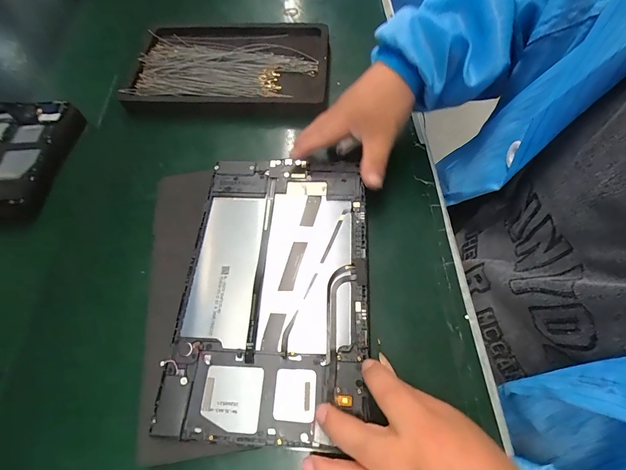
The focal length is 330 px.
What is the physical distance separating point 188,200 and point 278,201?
0.298 feet

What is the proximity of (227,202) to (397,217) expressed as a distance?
16.9 cm

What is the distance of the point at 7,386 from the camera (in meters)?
0.280

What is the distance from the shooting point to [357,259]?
10.97 inches

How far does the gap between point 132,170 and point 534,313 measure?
41.0 centimetres

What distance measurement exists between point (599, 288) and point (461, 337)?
10.7 centimetres

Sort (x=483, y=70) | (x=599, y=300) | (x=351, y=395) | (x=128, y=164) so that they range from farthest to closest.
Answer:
(x=128, y=164) > (x=483, y=70) > (x=351, y=395) > (x=599, y=300)

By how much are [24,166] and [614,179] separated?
1.683 ft

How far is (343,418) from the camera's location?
0.207m

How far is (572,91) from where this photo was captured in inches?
7.39

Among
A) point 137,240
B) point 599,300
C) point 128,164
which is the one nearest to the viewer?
point 599,300

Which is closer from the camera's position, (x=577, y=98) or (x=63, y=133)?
(x=577, y=98)

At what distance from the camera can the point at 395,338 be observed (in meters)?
0.279

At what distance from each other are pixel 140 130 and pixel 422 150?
12.95 inches

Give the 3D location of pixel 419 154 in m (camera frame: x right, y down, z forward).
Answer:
(0.116, -0.088, 0.355)

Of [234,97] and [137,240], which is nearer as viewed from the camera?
[137,240]

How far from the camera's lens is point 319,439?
21.7 centimetres

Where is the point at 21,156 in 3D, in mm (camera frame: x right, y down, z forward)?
(-323, -87, 363)

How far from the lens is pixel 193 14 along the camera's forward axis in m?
0.564

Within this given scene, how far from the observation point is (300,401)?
23.0cm

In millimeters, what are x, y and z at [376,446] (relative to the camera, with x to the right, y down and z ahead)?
(37, 126, 195)

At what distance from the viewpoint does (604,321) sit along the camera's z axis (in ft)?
0.613

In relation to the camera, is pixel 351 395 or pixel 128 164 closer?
pixel 351 395
